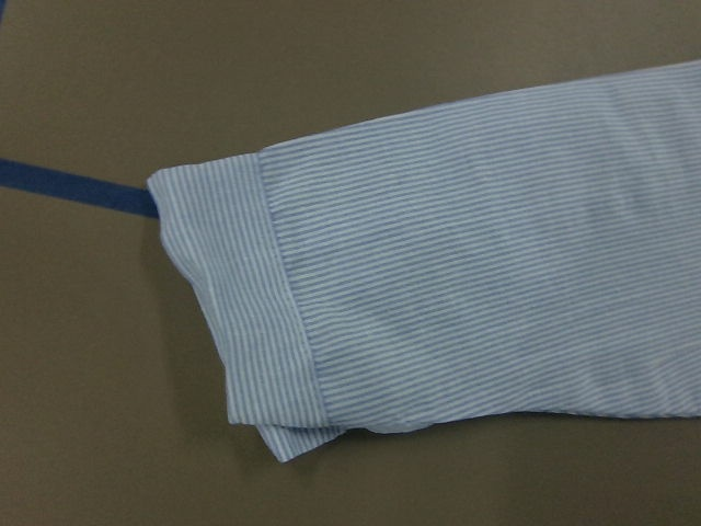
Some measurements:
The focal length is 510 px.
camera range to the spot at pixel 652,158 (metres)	0.241
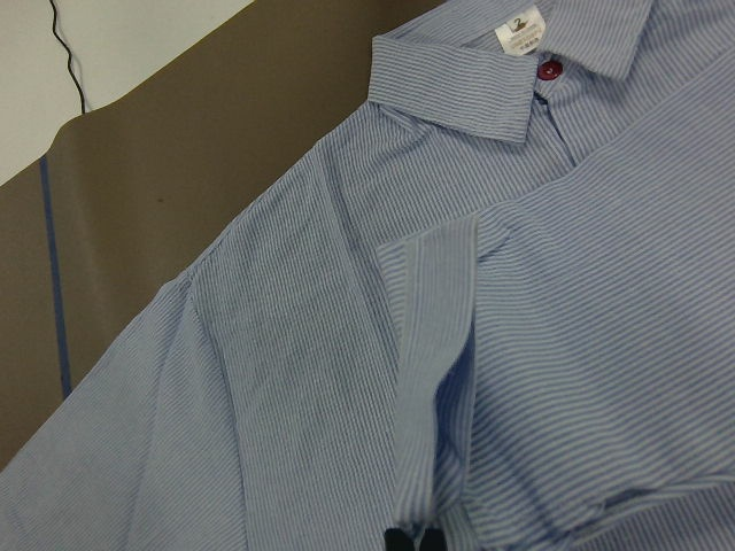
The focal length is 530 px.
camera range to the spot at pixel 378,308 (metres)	0.307
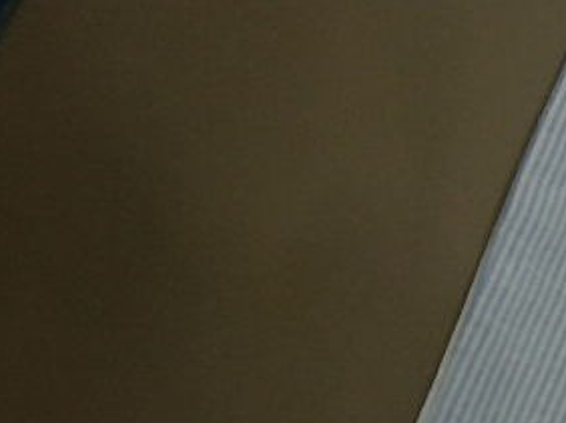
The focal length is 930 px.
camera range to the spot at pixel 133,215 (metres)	0.216
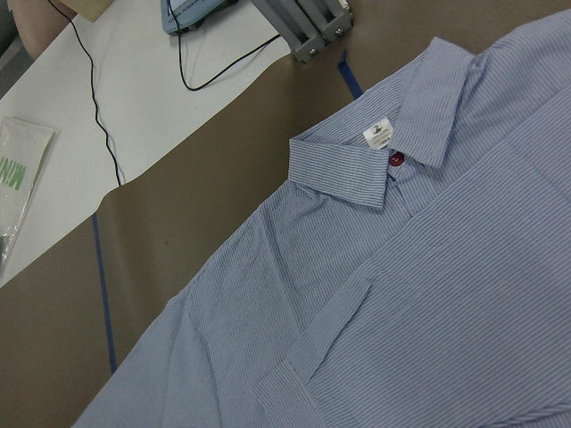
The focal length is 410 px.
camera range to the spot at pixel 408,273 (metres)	0.334
